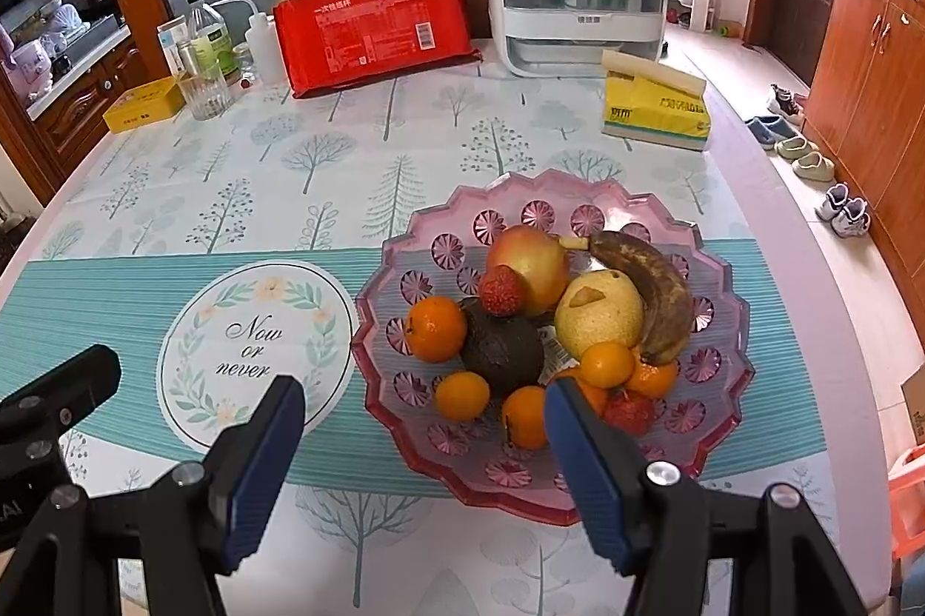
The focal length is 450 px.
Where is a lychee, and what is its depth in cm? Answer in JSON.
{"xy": [502, 290], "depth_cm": 28.3}
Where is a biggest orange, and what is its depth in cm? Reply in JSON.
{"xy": [435, 328], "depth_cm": 28.5}
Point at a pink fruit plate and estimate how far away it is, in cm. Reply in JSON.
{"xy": [729, 346], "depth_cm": 25.1}
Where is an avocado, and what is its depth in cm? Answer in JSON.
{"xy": [500, 346], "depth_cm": 28.7}
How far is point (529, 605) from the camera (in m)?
0.218
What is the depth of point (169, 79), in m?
0.734
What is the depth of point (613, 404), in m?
0.259
